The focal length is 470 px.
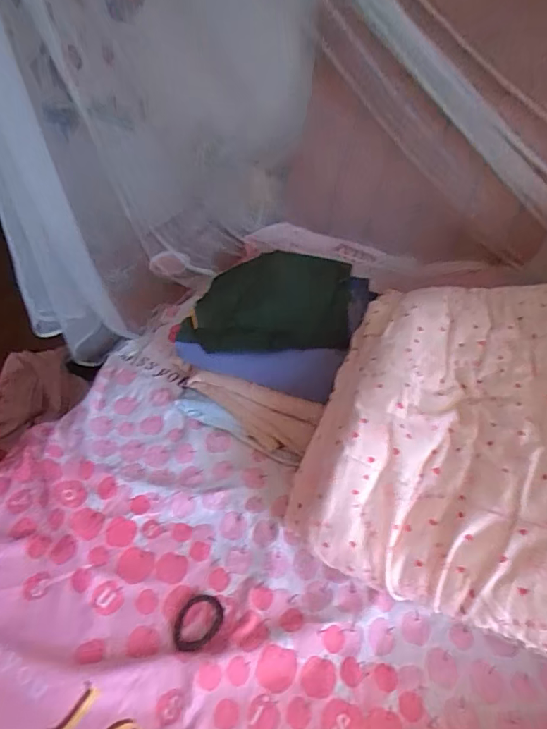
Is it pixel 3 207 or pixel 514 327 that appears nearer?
pixel 514 327

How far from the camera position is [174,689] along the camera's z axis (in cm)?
51.9

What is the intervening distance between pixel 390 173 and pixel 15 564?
1.002 m

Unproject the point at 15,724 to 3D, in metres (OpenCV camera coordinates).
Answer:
(-0.273, 0.380, 0.500)

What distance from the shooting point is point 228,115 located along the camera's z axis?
1.005 metres

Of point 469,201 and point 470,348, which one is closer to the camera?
point 470,348

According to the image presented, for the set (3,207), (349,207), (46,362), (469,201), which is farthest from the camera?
(46,362)

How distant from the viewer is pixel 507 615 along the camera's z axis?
17.23 inches

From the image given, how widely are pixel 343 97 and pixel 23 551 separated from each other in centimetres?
86.3

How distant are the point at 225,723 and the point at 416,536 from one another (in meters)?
0.284

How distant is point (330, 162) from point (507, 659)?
3.188ft

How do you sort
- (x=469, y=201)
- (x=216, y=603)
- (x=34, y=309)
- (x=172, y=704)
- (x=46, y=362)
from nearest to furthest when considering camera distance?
(x=172, y=704) < (x=216, y=603) < (x=34, y=309) < (x=469, y=201) < (x=46, y=362)

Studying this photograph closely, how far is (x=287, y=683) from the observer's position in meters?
0.526

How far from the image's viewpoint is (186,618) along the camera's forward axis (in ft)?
1.866

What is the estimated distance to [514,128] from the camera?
88.2 centimetres

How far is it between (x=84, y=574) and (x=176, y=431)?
0.812ft

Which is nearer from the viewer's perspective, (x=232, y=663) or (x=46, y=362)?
(x=232, y=663)

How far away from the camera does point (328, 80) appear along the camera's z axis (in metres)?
0.771

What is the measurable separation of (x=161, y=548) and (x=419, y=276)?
31.18 inches

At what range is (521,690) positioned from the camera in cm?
52.7

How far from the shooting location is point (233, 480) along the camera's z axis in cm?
70.4

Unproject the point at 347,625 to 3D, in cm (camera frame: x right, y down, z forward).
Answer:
(8.8, 31.1, 56.3)

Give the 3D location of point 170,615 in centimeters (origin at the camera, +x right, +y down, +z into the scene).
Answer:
(-12.6, 30.5, 57.6)
